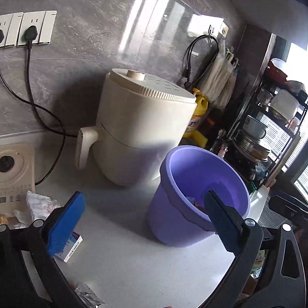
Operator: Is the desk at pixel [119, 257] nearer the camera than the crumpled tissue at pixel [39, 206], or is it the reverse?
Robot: The crumpled tissue
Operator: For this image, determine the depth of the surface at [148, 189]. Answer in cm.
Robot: Approx. 40.9 cm
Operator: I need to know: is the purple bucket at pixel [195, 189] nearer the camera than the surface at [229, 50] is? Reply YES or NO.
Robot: YES
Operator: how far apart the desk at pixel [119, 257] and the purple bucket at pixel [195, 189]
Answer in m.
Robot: Approx. 0.246 m
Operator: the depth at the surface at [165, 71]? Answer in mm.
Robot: Approx. 489 mm
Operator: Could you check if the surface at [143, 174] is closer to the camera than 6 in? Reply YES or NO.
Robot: NO
